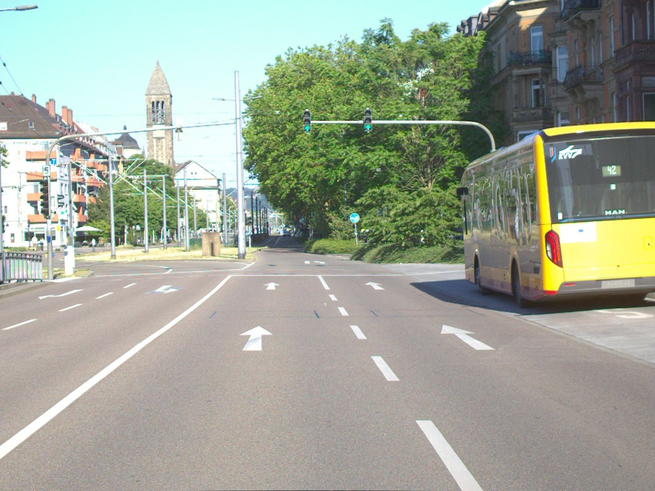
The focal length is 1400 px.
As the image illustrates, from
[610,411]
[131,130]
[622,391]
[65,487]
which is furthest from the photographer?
[131,130]

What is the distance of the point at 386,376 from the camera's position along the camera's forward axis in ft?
48.2

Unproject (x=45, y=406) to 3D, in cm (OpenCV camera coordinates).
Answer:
(-249, 141, 1234)

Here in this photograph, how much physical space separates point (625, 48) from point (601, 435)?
58.5 metres

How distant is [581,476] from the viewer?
8762mm

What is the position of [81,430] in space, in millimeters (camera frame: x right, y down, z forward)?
(-1879, 1405, 10701)

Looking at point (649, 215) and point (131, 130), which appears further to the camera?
point (131, 130)

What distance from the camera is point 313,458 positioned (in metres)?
9.38

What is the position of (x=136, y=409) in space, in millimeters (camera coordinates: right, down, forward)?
(-1635, 1397, 11985)

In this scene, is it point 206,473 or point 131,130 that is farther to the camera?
point 131,130

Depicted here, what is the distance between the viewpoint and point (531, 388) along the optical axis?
531 inches

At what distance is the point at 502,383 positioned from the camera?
14.0 m

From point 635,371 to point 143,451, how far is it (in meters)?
7.03

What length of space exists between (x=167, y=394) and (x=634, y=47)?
49.0 meters

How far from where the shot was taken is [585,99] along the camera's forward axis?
71.6 meters

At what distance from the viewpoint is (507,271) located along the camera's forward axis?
30324 millimetres

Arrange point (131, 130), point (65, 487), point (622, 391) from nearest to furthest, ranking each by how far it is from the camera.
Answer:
1. point (65, 487)
2. point (622, 391)
3. point (131, 130)

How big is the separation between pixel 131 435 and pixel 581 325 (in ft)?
41.3

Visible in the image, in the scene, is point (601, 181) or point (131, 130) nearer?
point (601, 181)

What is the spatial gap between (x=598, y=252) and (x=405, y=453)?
15.2 m

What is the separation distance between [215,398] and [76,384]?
198cm

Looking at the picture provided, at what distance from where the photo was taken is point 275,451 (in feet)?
31.8

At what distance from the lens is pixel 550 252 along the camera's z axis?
80.4 feet
